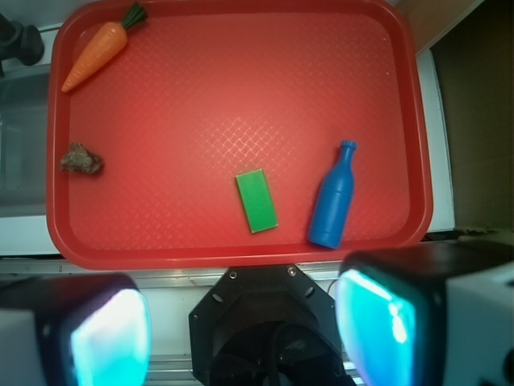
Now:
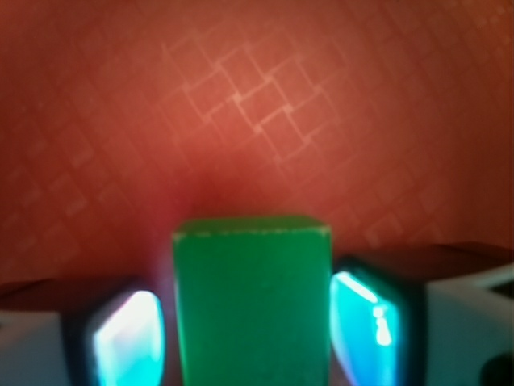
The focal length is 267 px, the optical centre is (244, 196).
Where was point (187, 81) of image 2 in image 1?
[233, 152]
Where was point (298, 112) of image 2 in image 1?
[257, 153]
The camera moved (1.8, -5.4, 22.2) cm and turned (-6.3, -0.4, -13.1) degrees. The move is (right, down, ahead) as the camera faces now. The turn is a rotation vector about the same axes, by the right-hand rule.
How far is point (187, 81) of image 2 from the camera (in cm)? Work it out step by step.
In image 1: (233, 152)
Lens distortion: small
With the camera's turn undone = (233, 152) rotated by (6.3, 0.4, 13.1) degrees = (249, 120)
Disparity in x = 249 - 187 = 62 px
Pixels from centre = 249 - 244 = 5 px
Depth = (focal length * move right - pixels from centre * move ahead) / disparity = (267 * 1.8 - 5 * 22.2) / 62 = (480.6 - 111) / 62 = 369.6 / 62 = 6.0 cm
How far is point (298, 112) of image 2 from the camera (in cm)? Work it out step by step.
In image 1: (257, 153)
Lens distortion: small
With the camera's turn undone = (257, 153) rotated by (6.3, 0.4, 13.1) degrees = (272, 127)
Disparity in x = 272 - 298 = -26 px
Pixels from centre = 272 - 244 = 28 px
Depth = (focal length * move right - pixels from centre * move ahead) / disparity = (267 * 1.8 - 28 * 22.2) / (-26) = (480.6 - 621.6) / (-26) = -141 / (-26) = 5.4 cm
